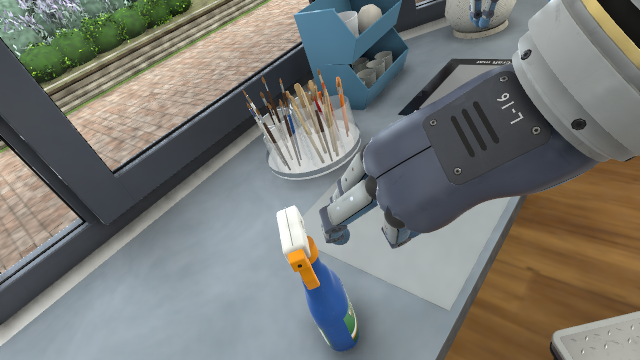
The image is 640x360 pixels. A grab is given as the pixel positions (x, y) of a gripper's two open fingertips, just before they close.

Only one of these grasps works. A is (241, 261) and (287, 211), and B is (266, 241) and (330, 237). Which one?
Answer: B

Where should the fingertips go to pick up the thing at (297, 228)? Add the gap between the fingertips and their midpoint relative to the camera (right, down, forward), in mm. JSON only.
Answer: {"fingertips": [[279, 255], [319, 240]], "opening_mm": 47, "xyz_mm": [-23, 75, 394]}

